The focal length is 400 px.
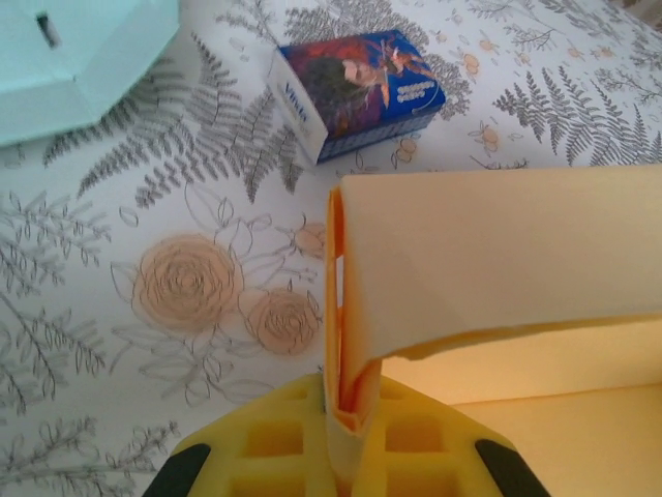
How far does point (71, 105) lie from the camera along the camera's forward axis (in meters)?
0.150

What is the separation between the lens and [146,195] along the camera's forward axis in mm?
166

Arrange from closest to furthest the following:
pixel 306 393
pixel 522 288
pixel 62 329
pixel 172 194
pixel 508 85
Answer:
pixel 522 288
pixel 306 393
pixel 62 329
pixel 172 194
pixel 508 85

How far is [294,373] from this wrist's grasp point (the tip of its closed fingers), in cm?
7.0

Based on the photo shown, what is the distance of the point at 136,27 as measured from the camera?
0.557 ft

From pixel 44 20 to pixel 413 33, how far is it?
200 mm

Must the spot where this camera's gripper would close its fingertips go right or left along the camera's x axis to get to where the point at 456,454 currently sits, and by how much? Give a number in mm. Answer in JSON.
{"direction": "right", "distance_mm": 16}

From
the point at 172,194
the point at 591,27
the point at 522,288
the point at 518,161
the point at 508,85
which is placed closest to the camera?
the point at 522,288

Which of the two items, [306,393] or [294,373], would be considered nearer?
[306,393]

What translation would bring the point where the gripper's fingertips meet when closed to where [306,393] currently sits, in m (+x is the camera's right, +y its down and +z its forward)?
(-0.007, -0.006, -0.014)

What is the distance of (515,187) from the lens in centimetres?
7.0

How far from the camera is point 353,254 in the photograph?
0.200 feet

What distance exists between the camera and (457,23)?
0.278 metres

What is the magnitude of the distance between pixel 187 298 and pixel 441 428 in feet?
0.387

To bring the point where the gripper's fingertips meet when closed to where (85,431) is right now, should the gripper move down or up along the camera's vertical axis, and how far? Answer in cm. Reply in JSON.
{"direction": "down", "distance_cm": 2.6}

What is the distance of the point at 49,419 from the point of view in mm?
130

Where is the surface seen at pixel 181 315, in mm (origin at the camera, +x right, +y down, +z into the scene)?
(-59, 25, 154)

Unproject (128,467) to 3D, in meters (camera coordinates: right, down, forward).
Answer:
(-0.068, 0.072, 0.132)

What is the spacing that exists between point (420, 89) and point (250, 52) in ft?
0.297

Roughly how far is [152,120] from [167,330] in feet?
0.309

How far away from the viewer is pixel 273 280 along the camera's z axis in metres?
0.171

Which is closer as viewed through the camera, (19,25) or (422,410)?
(422,410)

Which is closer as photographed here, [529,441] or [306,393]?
[306,393]

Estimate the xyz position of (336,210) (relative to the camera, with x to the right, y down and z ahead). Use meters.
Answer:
(0.000, -0.007, 0.073)

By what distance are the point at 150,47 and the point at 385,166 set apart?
0.120 metres

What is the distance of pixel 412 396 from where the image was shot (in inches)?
3.07
